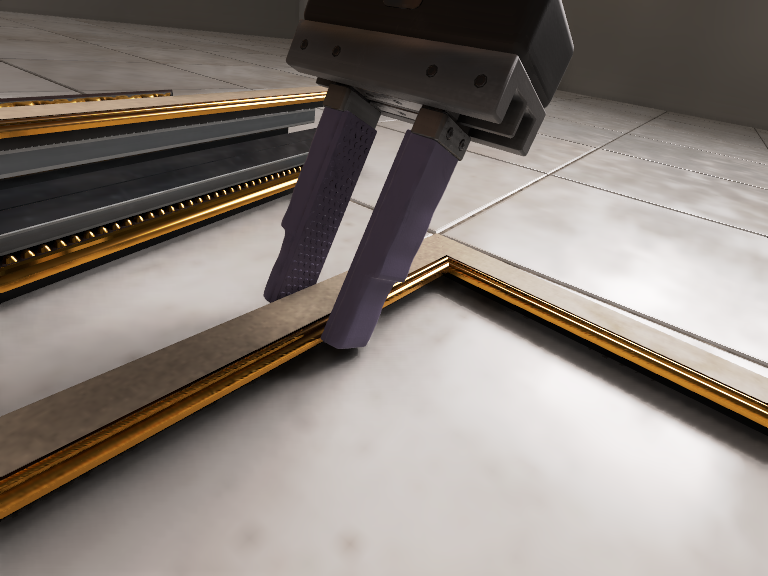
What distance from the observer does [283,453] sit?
15.3 cm

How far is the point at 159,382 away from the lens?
0.502 ft

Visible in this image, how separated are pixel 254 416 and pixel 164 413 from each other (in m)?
0.03

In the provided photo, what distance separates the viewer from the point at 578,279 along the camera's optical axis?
1.002 feet

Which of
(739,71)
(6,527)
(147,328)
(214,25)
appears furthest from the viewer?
(214,25)

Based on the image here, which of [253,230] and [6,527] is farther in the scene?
[253,230]

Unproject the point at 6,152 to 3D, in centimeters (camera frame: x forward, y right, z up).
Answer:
(21.2, -18.8, 6.7)

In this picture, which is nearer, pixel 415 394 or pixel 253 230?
pixel 415 394

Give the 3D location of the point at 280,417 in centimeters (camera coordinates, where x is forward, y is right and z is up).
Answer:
(16.6, -4.0, -5.1)

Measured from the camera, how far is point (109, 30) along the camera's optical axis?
58.69 inches

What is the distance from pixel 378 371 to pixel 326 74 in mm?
135

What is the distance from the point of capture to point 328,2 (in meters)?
0.19

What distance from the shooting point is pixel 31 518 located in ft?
0.41

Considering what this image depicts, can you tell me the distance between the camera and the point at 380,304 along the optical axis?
198mm

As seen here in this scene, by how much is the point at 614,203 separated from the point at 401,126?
14.34 inches

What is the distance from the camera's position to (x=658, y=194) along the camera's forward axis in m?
0.55

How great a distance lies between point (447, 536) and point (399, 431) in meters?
0.04

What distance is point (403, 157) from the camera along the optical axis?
174mm

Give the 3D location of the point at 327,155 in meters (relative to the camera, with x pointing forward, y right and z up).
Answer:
(0.196, -0.026, 0.061)

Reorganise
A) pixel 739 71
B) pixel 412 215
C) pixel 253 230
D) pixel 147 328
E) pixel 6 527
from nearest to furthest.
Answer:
pixel 6 527 → pixel 412 215 → pixel 147 328 → pixel 253 230 → pixel 739 71

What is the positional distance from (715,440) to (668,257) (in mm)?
223

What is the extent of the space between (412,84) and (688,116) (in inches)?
78.47

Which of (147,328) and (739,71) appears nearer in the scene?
(147,328)
